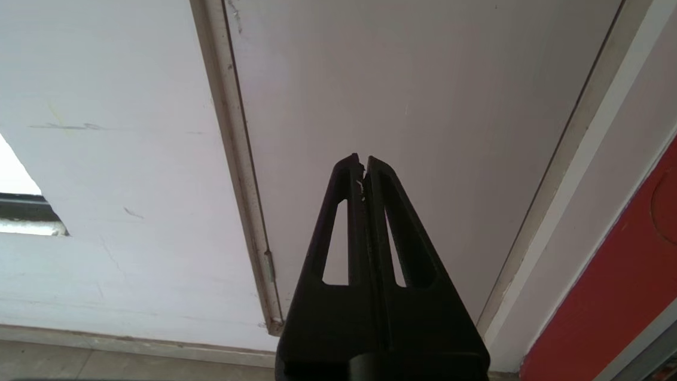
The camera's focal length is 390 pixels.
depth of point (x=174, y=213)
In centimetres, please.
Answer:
76.1 centimetres.
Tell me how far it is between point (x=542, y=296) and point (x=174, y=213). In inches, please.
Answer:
30.2 inches.
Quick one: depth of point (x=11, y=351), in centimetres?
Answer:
119.8 centimetres.
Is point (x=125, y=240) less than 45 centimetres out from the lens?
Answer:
No.
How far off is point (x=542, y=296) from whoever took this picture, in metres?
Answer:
0.817 metres.
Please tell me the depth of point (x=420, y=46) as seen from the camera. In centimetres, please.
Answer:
53.3 centimetres.
